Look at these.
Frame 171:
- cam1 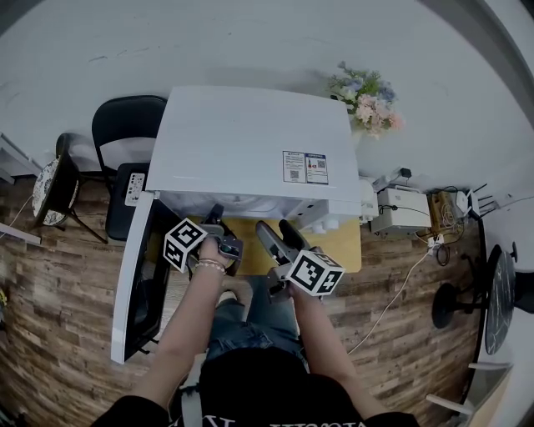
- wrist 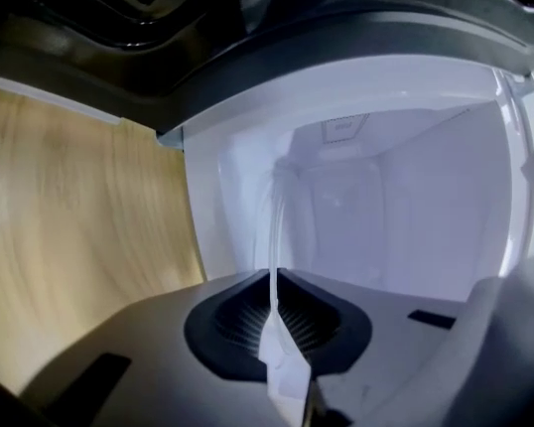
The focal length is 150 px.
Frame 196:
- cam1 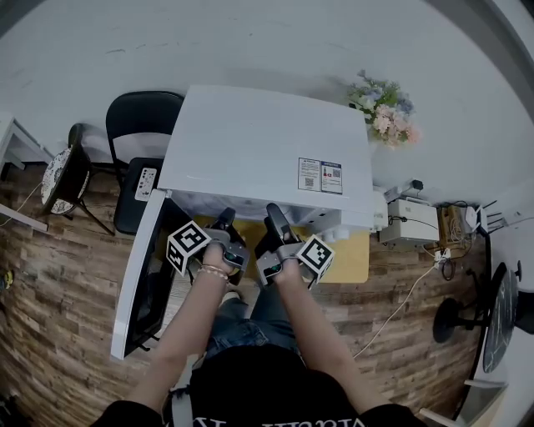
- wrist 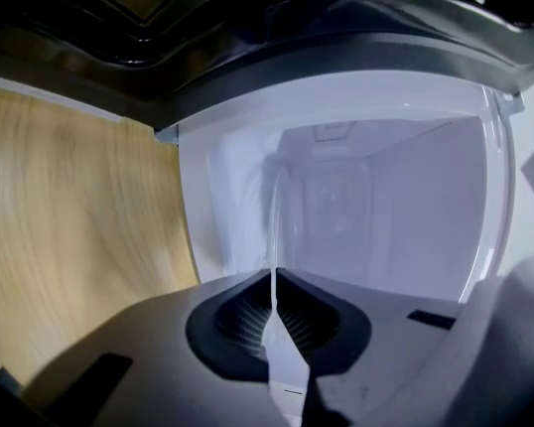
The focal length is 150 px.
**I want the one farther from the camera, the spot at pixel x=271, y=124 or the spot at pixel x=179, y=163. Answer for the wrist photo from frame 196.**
spot at pixel x=179, y=163

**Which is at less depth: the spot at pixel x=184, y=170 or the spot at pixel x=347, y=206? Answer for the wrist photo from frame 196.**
spot at pixel x=184, y=170

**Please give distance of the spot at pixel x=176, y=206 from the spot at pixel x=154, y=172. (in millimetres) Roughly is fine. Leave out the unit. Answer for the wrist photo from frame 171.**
28

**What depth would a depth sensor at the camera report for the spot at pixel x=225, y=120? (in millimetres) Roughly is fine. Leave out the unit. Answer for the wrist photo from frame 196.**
78

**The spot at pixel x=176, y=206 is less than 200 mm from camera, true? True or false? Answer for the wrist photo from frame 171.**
True

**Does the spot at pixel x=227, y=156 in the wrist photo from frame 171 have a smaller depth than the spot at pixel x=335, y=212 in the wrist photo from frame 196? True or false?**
True

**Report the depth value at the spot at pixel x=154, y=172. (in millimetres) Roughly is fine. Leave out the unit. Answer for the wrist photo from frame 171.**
82

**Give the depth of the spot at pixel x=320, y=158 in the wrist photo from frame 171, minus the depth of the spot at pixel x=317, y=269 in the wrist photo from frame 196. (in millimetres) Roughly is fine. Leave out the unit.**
-81

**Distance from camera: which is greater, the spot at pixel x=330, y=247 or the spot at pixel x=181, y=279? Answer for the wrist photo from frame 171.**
spot at pixel x=330, y=247

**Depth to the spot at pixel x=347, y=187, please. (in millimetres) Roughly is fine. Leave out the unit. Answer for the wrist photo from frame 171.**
286

